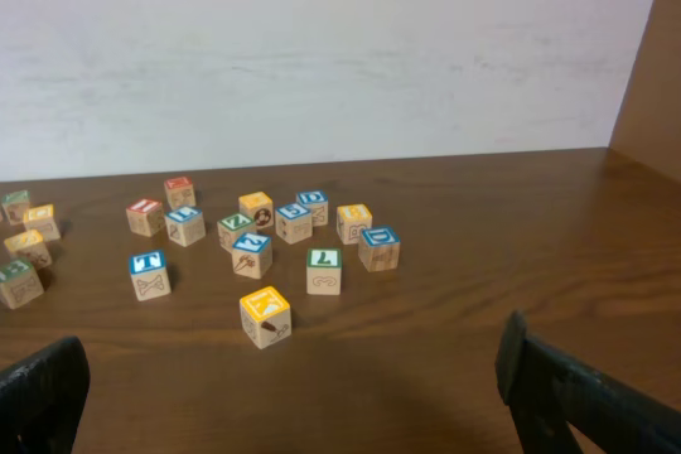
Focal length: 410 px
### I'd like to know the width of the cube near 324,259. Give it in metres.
0.030 m

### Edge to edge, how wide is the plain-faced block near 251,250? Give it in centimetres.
3.7 cm

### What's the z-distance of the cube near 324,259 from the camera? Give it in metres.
0.359 m

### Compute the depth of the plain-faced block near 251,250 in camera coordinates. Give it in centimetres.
37.7 cm

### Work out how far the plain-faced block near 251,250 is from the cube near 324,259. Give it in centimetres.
6.8 cm

